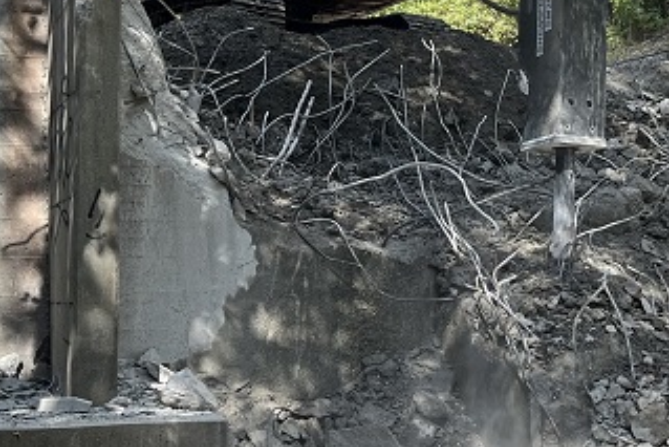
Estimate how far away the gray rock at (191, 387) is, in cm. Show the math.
Edges: (155, 387), (212, 393)
Real size ≈ 31.9 cm
Size in pixels = √((212 − 155)² + (393 − 387)²) = 57 px
Focal length ≈ 1450 px
Depth = focal length × real size / size in pixels = 1450 × 31.9 / 57 = 811.5 cm
